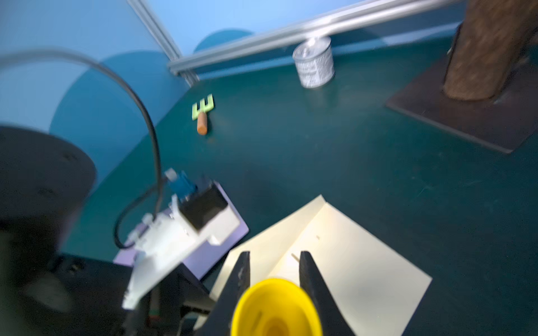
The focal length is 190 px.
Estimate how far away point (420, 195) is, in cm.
21.3
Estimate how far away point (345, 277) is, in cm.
19.1
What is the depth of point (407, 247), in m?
0.189
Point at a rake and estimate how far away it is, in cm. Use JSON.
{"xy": [203, 111], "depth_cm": 55.8}
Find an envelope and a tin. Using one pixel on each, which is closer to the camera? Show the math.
Envelope: pixel (348, 262), depth ≈ 19.8 cm
Tin: pixel (314, 65), depth ≈ 38.8 cm
Depths: 19.8 < 38.8
Closer to the camera: envelope
